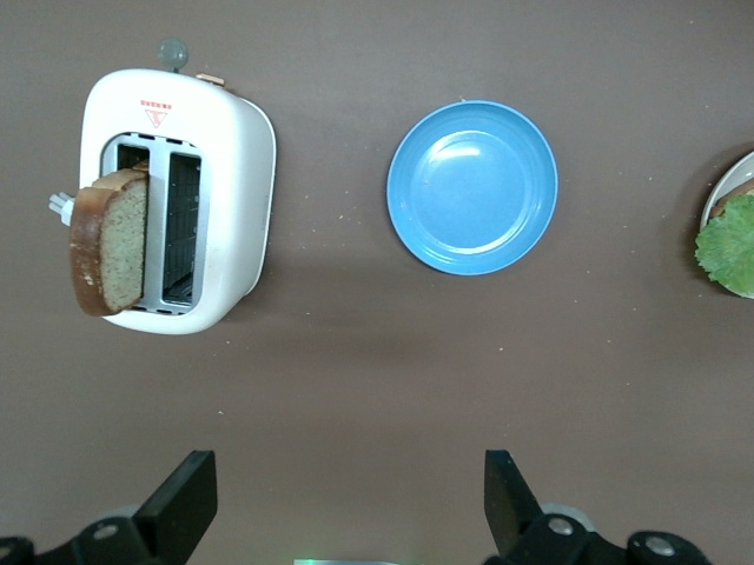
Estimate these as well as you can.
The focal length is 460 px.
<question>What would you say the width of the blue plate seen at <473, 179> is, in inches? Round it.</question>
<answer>8 inches or so.</answer>
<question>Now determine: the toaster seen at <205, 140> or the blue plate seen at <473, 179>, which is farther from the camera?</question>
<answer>That's the blue plate.</answer>
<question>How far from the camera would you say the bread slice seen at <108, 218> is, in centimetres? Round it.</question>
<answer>Close to 32 centimetres.</answer>
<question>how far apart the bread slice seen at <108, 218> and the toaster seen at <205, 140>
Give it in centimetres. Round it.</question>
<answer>My estimate is 10 centimetres.</answer>
